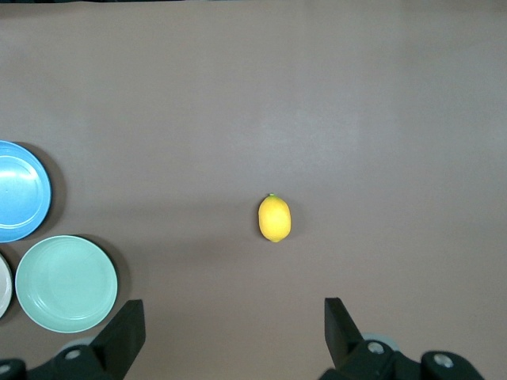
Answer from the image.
### Pushing the blue plate at 25,186 from its right side in the image, would it travel toward the middle or the edge of the photo?
a) the middle b) the edge
b

### Is more or less of the blue plate at 25,186 found on the photo's right half than on its left half?
a) less b) more
a

